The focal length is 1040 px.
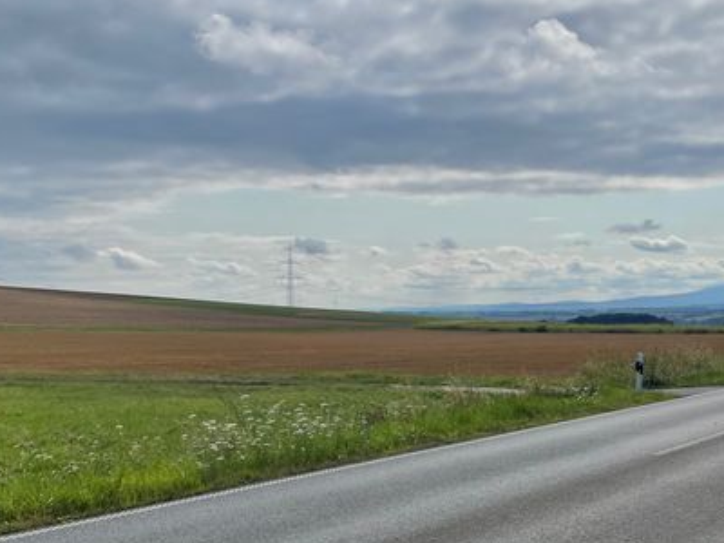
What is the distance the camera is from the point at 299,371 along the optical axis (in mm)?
44629

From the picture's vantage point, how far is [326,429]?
16384mm

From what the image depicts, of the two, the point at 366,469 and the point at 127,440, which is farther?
the point at 127,440

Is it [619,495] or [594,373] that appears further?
[594,373]

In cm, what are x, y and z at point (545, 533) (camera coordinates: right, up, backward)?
(159, -226, -874)

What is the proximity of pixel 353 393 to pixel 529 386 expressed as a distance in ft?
23.2

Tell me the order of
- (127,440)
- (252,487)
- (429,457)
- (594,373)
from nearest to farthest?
(252,487)
(429,457)
(127,440)
(594,373)

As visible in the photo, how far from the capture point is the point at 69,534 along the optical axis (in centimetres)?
890

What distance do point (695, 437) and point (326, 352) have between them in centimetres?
4713

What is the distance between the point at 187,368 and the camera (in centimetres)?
4752

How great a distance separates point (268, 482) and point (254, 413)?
11.3 meters

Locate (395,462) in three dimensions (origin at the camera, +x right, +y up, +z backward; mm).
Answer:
(443, -2499, -13414)

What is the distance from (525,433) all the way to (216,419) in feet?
27.0

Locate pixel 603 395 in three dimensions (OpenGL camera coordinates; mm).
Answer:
(5574, -2865, -23441)

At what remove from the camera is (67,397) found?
32.3 m

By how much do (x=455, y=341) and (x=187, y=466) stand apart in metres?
66.5

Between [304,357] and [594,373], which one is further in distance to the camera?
[304,357]

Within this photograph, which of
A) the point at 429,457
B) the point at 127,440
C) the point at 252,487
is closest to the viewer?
the point at 252,487

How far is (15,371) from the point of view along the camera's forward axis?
144 feet

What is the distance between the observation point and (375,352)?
204ft

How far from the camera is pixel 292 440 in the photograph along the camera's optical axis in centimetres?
1477

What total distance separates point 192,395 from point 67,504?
23548mm

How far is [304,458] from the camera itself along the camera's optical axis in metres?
13.3
